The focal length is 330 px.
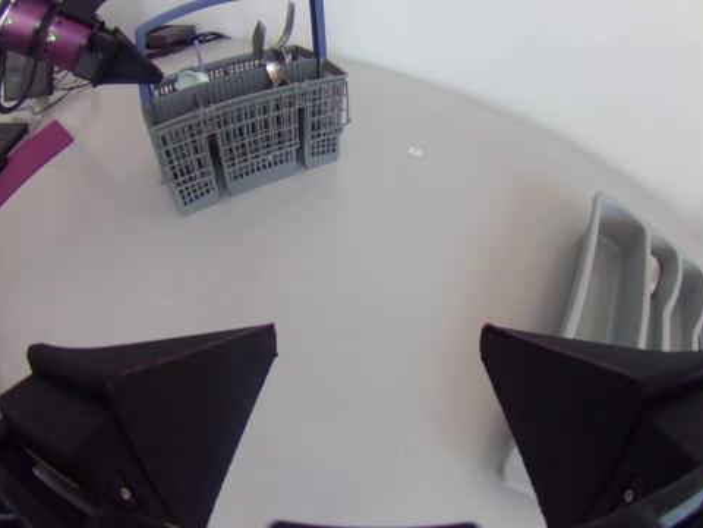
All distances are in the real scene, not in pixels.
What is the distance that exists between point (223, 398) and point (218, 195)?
0.328m

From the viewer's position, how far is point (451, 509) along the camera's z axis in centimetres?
18.6

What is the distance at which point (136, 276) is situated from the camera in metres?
0.292

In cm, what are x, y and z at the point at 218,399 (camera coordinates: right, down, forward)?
(-3.2, 3.3, 7.1)

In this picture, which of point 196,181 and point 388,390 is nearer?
point 388,390

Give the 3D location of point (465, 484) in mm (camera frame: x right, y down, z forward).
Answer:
(79, 166, 198)

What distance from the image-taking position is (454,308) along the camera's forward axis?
0.292 metres

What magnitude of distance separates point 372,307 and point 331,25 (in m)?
0.682

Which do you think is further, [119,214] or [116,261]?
[119,214]

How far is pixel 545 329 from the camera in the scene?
27.8 centimetres

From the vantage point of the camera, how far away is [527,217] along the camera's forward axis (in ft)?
1.225

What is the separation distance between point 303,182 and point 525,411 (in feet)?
1.173

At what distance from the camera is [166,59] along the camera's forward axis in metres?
0.705

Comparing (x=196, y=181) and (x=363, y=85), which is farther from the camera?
(x=363, y=85)

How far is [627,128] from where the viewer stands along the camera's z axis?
0.424 meters

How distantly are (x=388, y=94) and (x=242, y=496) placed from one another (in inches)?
24.27

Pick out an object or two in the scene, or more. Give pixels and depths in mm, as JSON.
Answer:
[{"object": "basket", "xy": [243, 125], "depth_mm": 304}, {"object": "organizer", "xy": [646, 294], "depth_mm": 241}]

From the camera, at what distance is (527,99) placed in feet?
1.701
